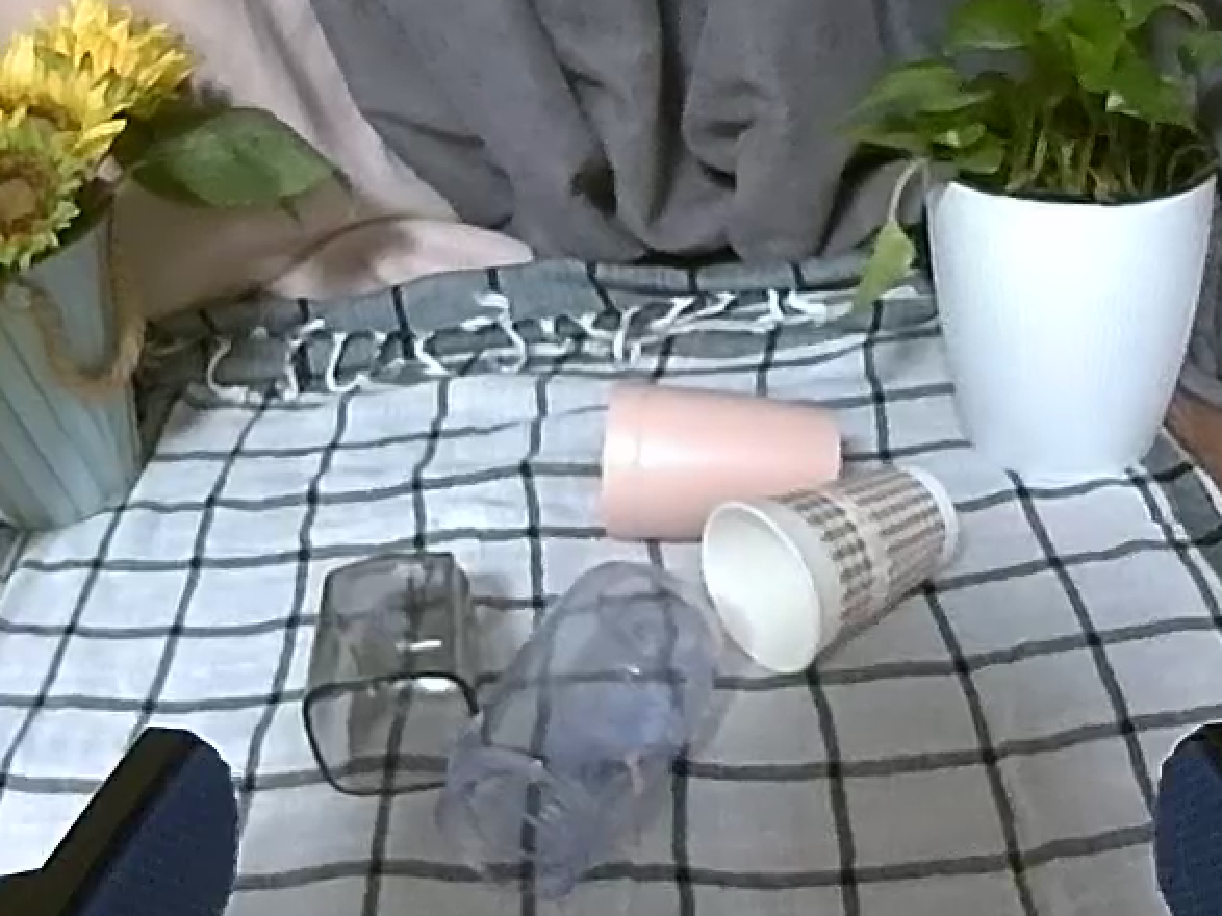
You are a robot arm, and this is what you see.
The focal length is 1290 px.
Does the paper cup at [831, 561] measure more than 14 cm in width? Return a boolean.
false
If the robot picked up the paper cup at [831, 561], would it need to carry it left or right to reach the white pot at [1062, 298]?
right
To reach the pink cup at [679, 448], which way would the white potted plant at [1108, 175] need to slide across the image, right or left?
left
